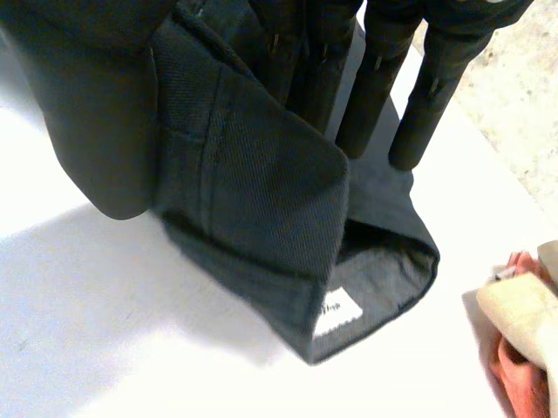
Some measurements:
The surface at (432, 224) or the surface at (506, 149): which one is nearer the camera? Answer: The surface at (432, 224) is closer.
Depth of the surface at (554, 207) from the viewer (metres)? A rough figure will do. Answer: It's 0.55 meters away.
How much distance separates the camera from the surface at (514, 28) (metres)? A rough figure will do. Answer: The depth is 0.50 meters.
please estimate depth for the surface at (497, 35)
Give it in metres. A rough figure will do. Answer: The camera is 0.52 meters from the surface at (497, 35).
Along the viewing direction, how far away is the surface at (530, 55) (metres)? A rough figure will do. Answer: Close to 0.50 meters.
